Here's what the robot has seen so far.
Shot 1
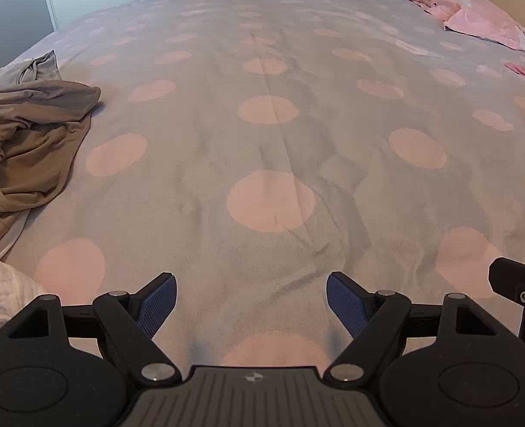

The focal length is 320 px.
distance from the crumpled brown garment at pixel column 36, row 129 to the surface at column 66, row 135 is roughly 0.04 m
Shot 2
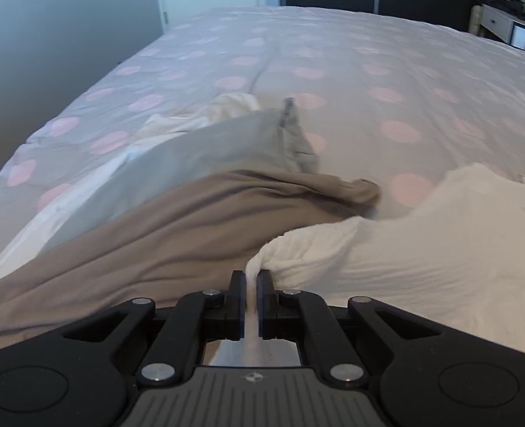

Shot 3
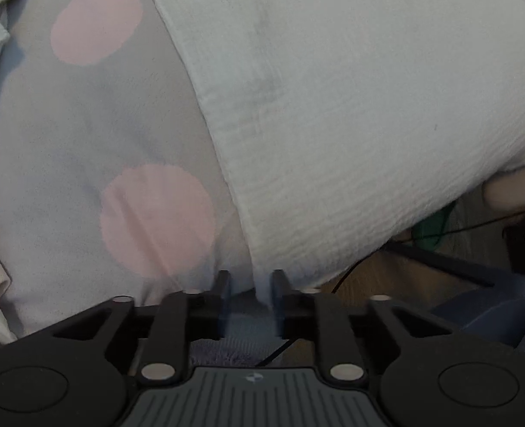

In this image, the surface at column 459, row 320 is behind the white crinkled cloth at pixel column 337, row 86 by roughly 0.07 m.
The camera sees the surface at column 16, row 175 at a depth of 0.17 m.
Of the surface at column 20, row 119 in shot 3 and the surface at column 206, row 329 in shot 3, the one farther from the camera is the surface at column 20, row 119 in shot 3.
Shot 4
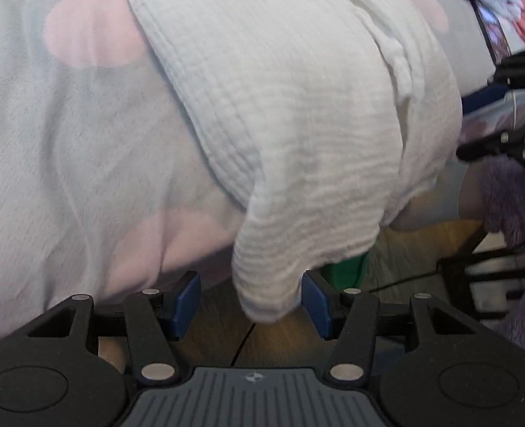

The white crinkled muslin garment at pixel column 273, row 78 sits 0.13 m from the camera.
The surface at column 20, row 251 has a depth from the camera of 0.11 m.
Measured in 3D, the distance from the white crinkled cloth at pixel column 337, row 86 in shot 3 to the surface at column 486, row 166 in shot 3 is 0.16 m.
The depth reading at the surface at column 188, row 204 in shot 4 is 0.14 m.
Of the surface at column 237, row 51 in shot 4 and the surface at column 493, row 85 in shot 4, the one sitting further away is the surface at column 493, row 85 in shot 4.
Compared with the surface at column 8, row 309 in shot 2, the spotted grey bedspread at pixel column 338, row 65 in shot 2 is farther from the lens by 0.54 m.
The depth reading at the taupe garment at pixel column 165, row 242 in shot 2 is 0.23 m.
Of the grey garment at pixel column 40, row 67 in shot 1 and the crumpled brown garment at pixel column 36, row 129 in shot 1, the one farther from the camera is the grey garment.
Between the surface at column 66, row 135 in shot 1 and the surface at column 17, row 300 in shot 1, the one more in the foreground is the surface at column 17, row 300 in shot 1.
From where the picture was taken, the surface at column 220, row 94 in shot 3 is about 0.19 m away.
